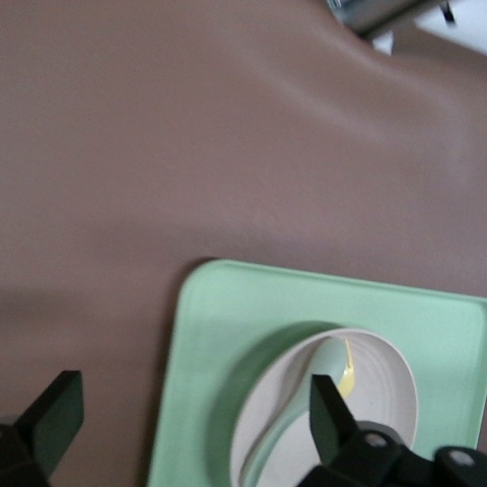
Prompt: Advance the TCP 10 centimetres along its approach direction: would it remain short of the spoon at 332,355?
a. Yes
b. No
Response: a.

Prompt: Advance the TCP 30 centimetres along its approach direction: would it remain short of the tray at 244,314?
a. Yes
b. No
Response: b.

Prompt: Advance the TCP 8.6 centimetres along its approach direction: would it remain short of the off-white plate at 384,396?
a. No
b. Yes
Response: b.

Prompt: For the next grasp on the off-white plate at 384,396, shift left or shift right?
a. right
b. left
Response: a.

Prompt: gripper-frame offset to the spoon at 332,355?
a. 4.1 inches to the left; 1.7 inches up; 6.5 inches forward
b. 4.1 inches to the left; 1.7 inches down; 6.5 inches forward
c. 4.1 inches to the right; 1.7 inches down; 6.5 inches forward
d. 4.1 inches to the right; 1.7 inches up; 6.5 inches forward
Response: c.

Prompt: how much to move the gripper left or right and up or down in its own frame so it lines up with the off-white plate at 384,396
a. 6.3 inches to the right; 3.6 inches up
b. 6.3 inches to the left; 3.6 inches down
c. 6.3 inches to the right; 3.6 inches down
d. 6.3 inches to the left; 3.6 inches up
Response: c.

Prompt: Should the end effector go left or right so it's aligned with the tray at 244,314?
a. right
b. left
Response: a.

